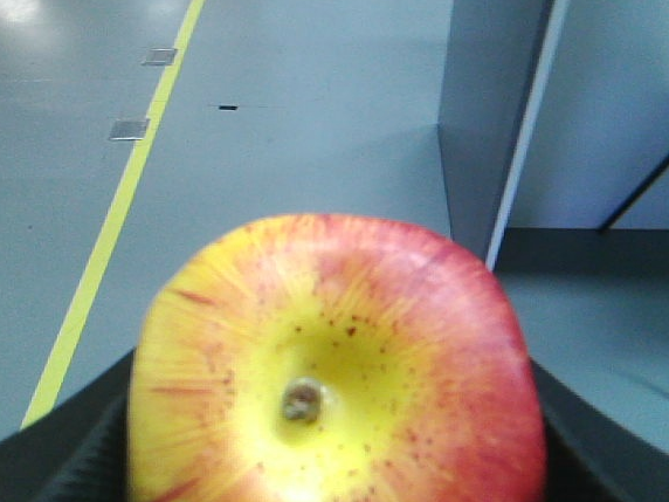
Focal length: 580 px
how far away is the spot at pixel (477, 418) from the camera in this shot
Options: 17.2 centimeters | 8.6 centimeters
8.6 centimeters
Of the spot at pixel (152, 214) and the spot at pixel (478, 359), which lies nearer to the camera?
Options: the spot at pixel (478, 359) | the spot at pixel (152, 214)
the spot at pixel (478, 359)
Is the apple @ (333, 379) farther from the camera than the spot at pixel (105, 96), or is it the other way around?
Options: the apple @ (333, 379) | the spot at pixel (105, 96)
the spot at pixel (105, 96)
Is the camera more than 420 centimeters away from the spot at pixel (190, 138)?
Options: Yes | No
No
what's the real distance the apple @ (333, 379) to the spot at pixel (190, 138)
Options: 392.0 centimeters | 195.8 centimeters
195.8 centimeters
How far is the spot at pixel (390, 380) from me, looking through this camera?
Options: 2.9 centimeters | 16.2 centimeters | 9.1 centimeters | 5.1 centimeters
9.1 centimeters
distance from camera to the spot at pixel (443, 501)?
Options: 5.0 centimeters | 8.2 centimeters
8.2 centimeters
